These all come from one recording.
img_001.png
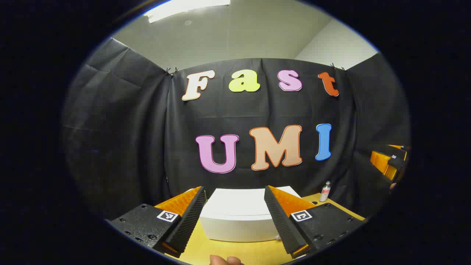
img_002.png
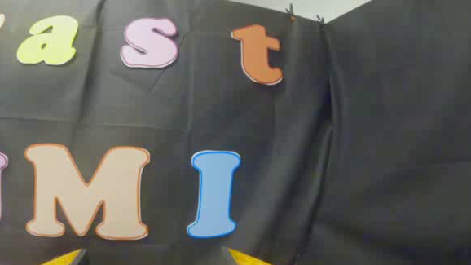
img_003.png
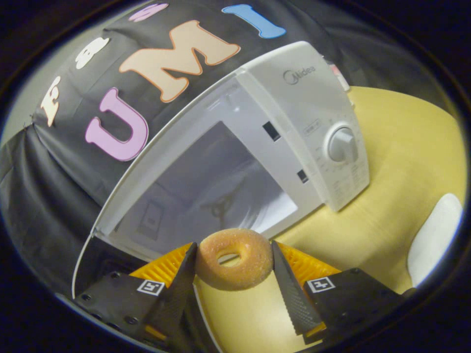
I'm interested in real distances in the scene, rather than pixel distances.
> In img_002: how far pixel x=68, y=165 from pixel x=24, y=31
57.7 cm
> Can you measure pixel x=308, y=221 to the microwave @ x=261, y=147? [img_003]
16.9 cm
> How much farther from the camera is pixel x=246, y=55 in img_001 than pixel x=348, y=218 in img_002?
92.5 cm
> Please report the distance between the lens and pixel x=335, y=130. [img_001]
66.1 cm
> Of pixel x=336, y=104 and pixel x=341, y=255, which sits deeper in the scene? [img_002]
pixel x=336, y=104
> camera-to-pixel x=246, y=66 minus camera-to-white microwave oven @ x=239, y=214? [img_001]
51.1 cm
